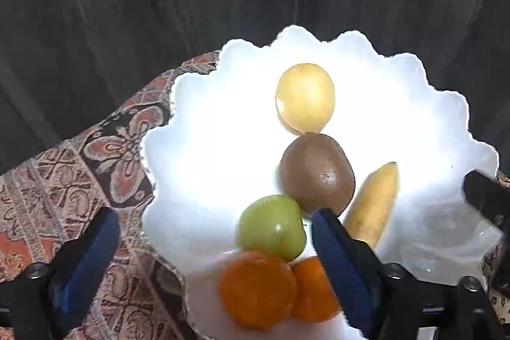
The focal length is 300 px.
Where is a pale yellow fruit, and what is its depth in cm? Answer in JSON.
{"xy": [369, 210], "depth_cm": 19.3}
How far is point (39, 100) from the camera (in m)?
0.30
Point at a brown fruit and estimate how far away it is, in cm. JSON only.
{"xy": [316, 174], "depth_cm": 18.7}
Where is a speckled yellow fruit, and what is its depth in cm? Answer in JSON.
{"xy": [305, 95], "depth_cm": 23.8}
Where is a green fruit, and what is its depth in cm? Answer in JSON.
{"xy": [270, 228], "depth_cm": 17.7}
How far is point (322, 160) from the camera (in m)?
0.19
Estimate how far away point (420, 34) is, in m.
0.29
